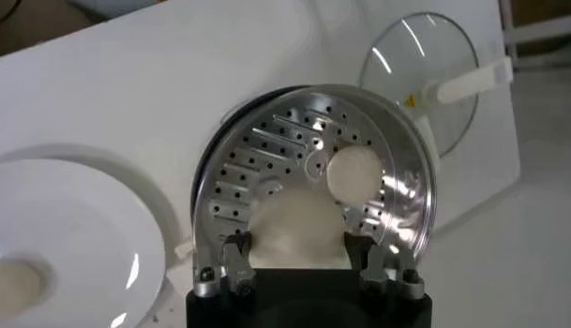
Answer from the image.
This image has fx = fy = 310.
### The spot at x=439, y=279 closer than 92 cm to the lens? Format: JSON
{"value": true}

### what depth is the steamer at pixel x=262, y=161 at
(in cm) Format: JSON
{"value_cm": 38.3}

### Camera distance of the spot at x=252, y=43? (in cm) Format: JSON
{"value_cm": 49.4}

